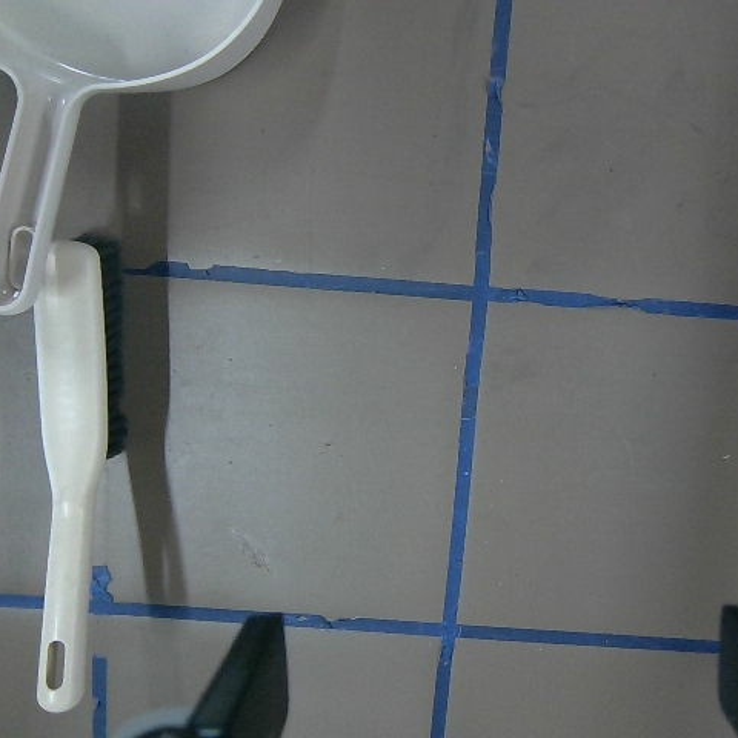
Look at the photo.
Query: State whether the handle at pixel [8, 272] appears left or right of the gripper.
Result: Left!
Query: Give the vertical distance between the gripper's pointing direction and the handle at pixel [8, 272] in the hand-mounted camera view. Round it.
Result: I'd say 0.08 meters up.
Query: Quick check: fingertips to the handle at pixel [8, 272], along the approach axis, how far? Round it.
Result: Approx. 0.23 meters.
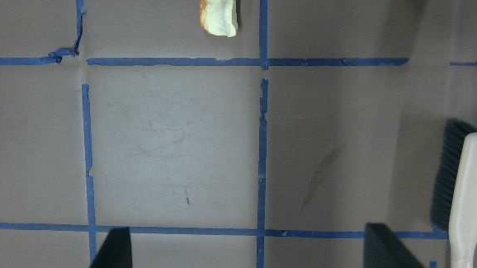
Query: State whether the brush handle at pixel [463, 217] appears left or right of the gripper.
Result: Right!
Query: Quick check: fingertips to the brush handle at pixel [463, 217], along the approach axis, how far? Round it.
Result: Approx. 0.29 meters.
